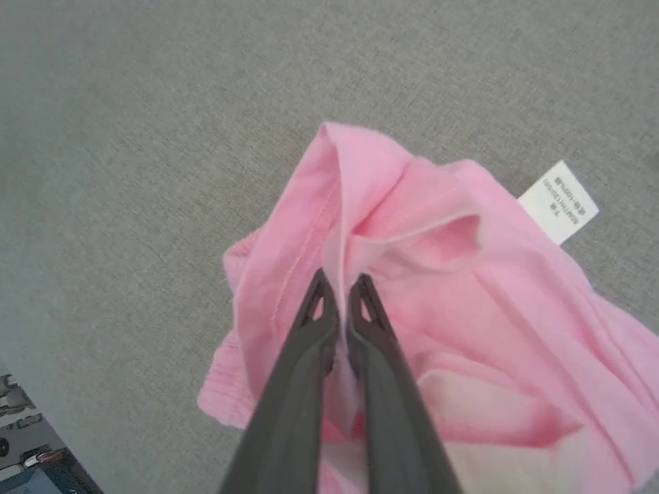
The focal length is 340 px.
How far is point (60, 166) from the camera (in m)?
0.22
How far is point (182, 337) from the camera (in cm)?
17.5
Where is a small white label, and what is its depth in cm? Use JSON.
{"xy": [559, 201], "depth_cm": 15.0}
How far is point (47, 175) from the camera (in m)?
0.22
